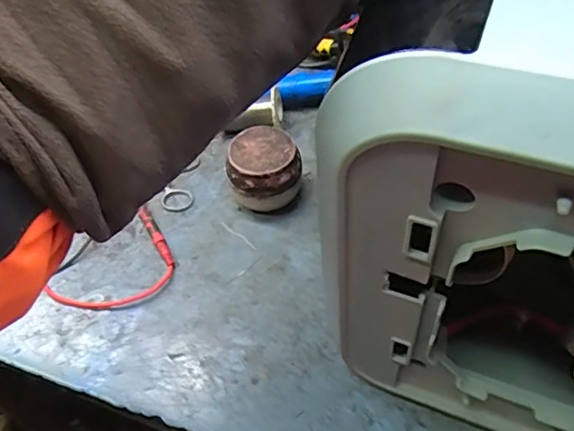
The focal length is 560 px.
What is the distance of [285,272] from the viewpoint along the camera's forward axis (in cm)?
45.0

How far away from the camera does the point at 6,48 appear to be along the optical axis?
0.526 ft

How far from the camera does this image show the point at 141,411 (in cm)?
38.7

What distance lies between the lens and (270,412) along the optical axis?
37.7 centimetres

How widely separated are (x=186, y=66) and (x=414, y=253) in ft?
0.40

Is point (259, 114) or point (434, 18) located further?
point (259, 114)

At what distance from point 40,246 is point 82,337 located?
26.4 cm

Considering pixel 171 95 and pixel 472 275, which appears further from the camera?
pixel 472 275

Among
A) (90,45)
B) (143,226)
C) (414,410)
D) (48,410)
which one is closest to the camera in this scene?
(90,45)

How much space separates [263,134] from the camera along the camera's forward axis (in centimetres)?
46.9

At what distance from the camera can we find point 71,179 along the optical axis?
0.577 feet

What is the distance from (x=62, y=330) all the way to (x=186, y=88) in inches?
12.07

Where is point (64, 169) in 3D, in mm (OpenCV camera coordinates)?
(-70, -14, 173)

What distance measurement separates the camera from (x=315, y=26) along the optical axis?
0.22 metres

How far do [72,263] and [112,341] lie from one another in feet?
0.28

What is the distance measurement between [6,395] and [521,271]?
103.3cm

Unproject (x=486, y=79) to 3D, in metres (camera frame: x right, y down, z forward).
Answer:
(0.061, -0.042, 0.172)

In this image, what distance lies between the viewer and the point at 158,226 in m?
0.48

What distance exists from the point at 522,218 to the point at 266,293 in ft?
0.86

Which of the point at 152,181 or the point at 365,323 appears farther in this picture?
the point at 365,323

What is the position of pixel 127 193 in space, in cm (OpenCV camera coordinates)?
(-5.6, -0.8, 19.5)

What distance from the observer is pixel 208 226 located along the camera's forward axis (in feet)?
1.59

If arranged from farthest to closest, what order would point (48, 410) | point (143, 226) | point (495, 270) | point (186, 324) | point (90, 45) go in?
point (48, 410) > point (143, 226) > point (186, 324) > point (495, 270) > point (90, 45)
